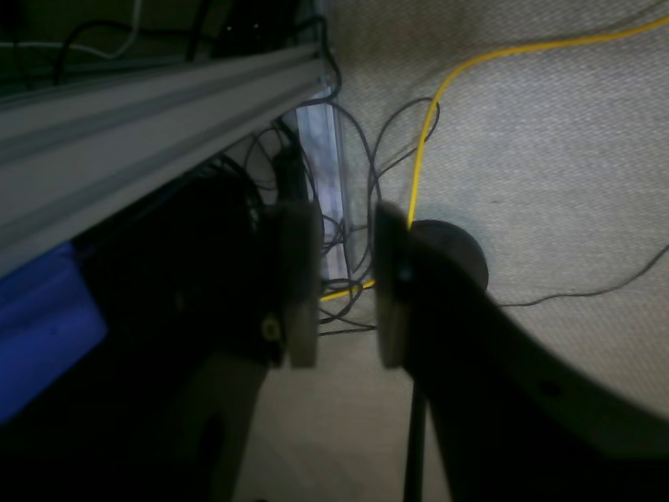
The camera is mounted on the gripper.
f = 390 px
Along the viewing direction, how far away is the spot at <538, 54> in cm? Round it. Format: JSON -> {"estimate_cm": 52}
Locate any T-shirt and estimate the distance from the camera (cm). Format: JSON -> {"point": null, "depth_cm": null}
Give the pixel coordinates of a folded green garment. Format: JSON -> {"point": null}
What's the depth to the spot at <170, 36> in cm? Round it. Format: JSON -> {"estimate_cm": 63}
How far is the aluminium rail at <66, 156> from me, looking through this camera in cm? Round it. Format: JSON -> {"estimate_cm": 19}
